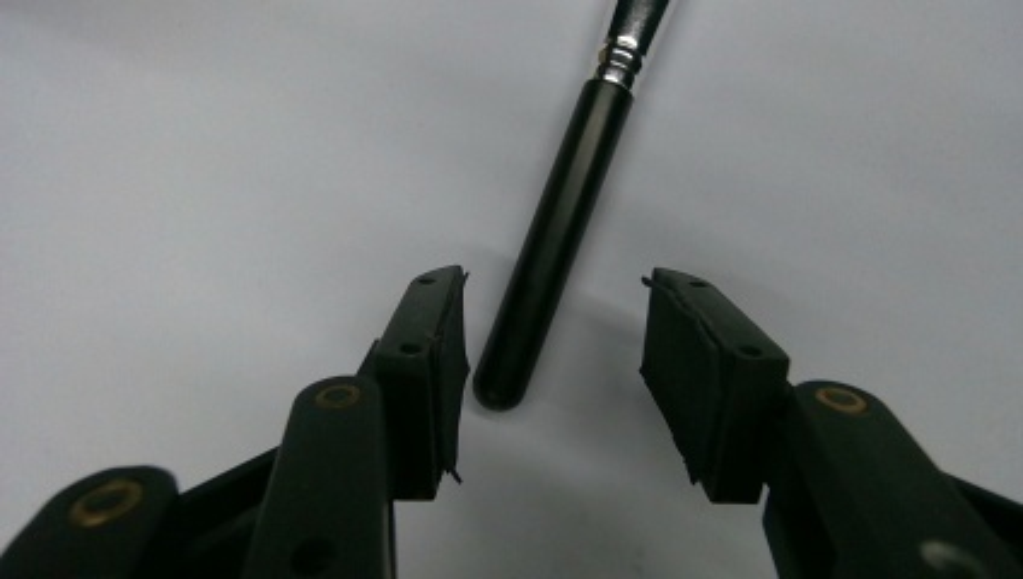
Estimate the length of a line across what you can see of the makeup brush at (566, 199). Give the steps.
Actual size ≈ 1.1 cm
Endpoints: (545, 191), (592, 209)
Apparent size = sqrt((592 - 545)^2 + (209 - 191)^2) = 50 px
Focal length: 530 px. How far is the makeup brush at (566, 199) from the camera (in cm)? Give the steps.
Depth = focal length * actual size / apparent size = 530 * 1.1 / 50 = 11.7 cm
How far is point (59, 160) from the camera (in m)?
0.132
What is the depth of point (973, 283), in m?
0.116
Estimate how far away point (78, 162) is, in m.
0.131
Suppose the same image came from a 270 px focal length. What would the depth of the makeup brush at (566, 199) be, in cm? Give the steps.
Depth = focal length * actual size / apparent size = 270 * 1.1 / 50 = 5.9 cm
